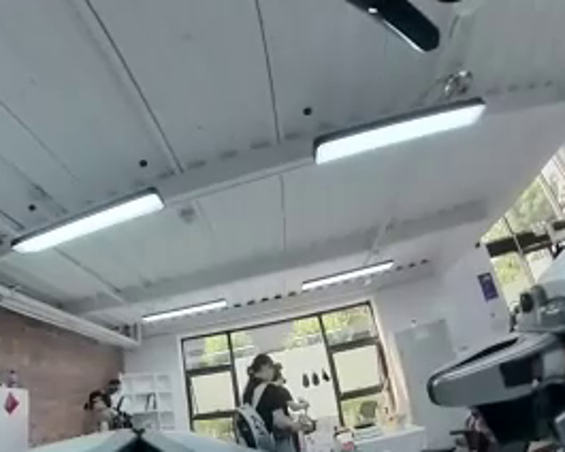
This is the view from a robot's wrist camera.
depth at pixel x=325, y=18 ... 5.7 feet
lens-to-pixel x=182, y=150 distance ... 7.2 feet
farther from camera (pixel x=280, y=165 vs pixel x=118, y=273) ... pixel x=118, y=273
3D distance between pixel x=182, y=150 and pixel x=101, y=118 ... 2.0 feet
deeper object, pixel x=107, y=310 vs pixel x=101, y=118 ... pixel x=107, y=310
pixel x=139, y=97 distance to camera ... 5.6 feet
